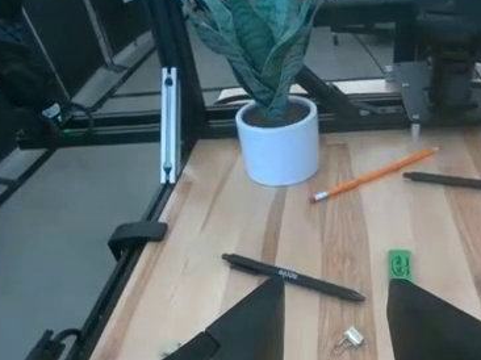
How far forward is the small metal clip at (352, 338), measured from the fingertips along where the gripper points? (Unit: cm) Around 18.5 cm forward.
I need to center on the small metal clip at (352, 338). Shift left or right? right
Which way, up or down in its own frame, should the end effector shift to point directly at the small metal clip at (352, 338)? In the tool frame, the vertical direction toward the small metal clip at (352, 338) is down.
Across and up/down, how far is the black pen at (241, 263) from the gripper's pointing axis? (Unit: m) To line the gripper up with the black pen at (241, 263) in its own frame, it should move 0.064 m to the left and 0.125 m down.
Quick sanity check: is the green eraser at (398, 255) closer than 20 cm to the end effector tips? no
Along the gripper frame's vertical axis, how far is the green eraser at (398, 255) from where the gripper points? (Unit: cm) The up/down offset of the green eraser at (398, 255) from the tool axis, in gripper coordinates, is 11.3 cm down.
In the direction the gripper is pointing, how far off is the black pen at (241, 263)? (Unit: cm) Estimated 27.0 cm.
